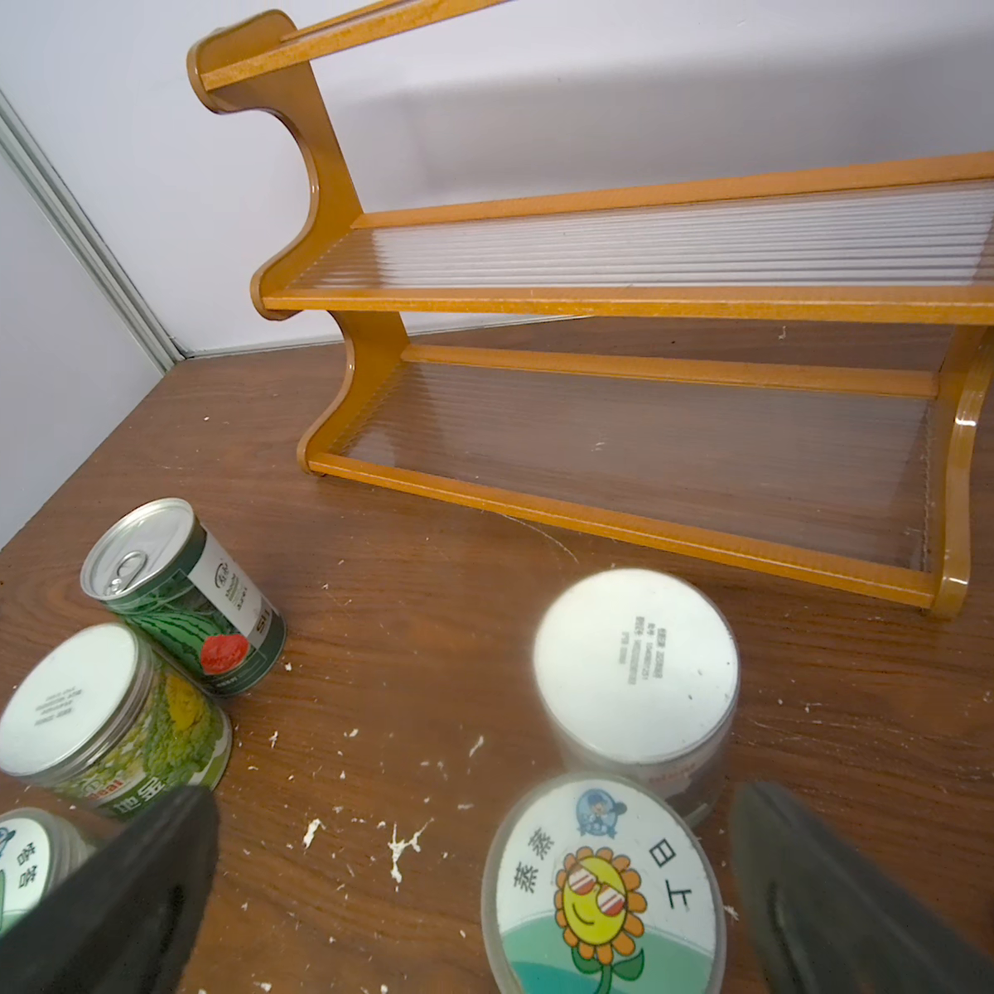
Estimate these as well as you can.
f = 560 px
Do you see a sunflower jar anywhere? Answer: yes
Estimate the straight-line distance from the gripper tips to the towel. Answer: no towel visible
